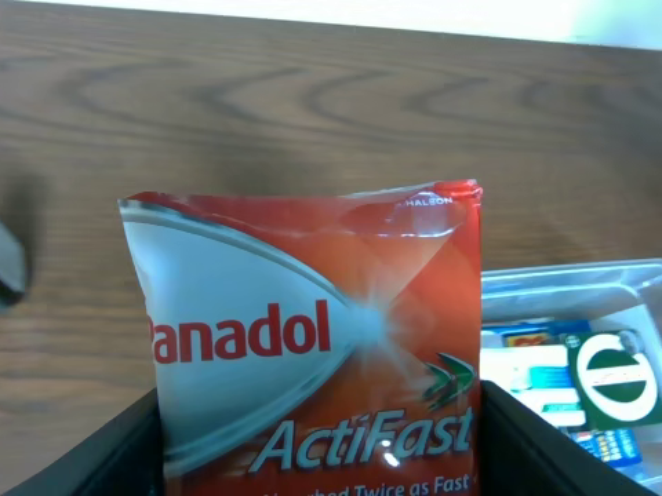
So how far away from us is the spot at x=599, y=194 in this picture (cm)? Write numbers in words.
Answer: Forty-five centimetres.
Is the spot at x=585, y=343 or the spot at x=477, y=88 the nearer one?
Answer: The spot at x=585, y=343.
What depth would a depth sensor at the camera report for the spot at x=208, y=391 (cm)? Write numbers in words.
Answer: Seven centimetres.
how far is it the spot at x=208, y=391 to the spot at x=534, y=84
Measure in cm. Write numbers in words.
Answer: Fifty-three centimetres.
